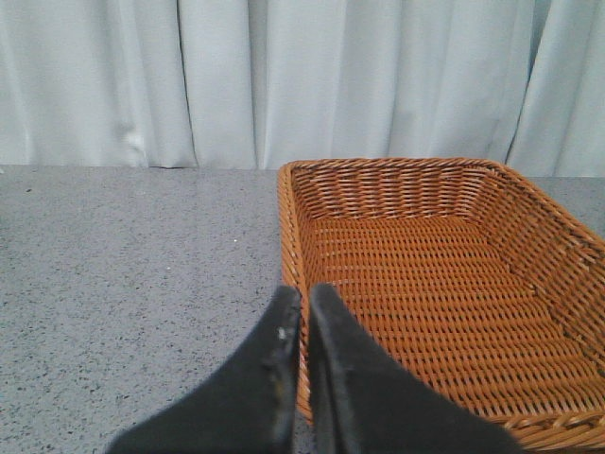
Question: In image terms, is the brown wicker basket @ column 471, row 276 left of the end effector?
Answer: no

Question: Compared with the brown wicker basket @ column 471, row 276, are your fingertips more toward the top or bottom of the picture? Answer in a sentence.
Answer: The fingertips are nearer the bottom of the picture than the brown wicker basket @ column 471, row 276.

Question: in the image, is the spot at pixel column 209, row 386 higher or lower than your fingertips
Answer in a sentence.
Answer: In the image, the spot at pixel column 209, row 386 appears lower than the fingertips.

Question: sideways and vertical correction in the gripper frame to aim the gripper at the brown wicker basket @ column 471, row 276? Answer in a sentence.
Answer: You'd move 14.7 centimetres right and 12.3 centimetres down.

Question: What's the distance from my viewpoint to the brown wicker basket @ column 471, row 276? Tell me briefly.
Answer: Roughly 39.9 centimetres.

